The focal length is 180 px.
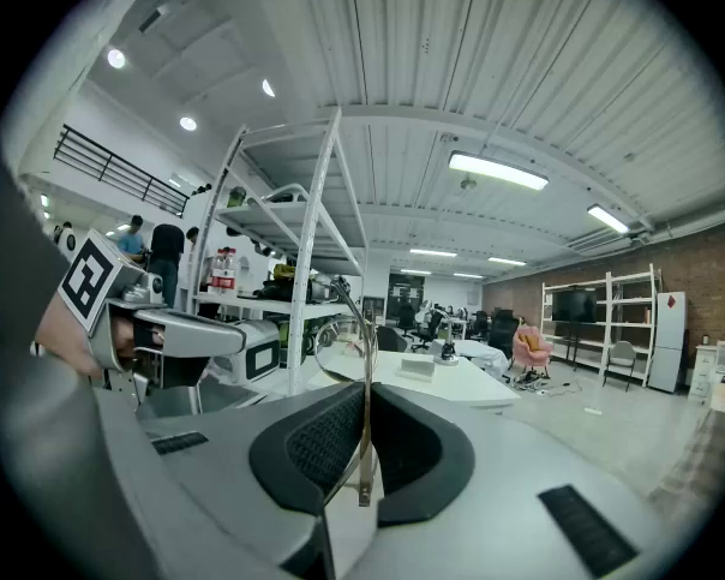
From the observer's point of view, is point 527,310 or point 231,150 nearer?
point 231,150

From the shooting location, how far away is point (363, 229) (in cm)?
192.7

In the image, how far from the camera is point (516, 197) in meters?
2.123

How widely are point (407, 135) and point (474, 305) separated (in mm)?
5143

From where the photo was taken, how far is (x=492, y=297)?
4874mm

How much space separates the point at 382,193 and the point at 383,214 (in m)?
0.391

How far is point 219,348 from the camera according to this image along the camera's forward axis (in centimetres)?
14.6

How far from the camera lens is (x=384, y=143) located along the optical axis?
176.9 centimetres

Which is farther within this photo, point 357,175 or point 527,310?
point 527,310

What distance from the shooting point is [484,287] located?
17.138ft

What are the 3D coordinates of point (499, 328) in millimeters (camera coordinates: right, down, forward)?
(2224, 631, 2467)

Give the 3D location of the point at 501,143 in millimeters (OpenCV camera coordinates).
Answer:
(1318, -1422, 1178)

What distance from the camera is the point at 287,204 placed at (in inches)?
27.02

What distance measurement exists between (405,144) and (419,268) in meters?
3.553

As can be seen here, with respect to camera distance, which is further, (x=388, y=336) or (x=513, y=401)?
(x=388, y=336)

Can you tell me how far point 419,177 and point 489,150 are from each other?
997mm

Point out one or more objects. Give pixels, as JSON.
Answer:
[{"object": "glasses", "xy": [369, 342]}]

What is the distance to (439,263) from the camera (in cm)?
482.4
